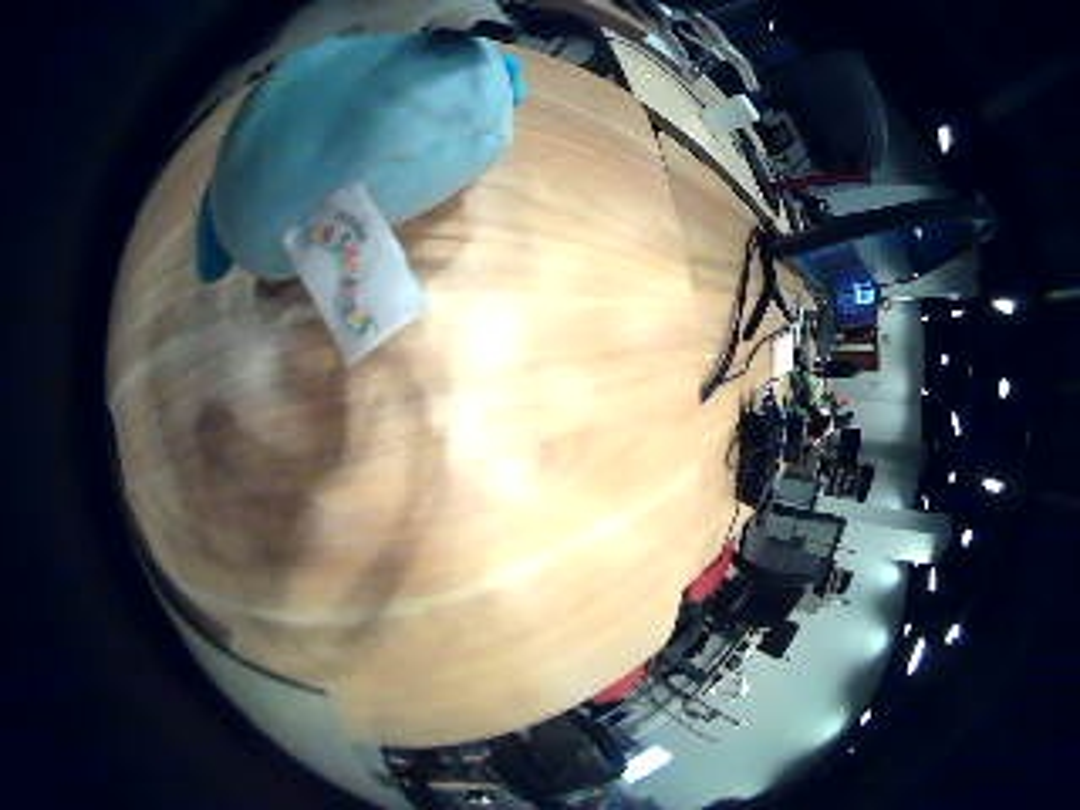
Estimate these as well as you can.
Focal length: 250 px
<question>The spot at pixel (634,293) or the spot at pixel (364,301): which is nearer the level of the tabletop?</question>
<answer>spot at pixel (634,293)</answer>
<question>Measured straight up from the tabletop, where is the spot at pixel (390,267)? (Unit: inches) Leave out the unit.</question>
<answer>2.4</answer>
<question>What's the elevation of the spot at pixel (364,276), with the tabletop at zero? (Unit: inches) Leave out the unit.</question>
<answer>2.4</answer>
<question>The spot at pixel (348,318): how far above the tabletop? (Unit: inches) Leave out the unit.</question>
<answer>2.3</answer>
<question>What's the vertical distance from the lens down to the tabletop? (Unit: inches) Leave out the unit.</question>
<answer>4.9</answer>
